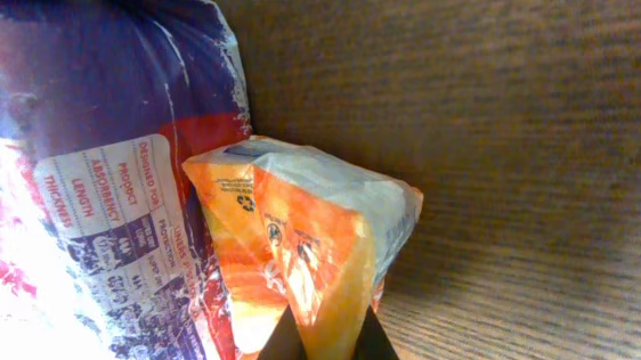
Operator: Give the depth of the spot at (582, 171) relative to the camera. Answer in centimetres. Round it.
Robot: 6cm
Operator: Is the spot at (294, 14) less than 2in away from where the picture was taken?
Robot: no
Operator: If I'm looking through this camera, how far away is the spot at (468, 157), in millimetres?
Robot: 73mm
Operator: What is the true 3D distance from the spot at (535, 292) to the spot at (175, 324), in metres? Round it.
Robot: 0.08m
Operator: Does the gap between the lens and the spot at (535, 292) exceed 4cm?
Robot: yes
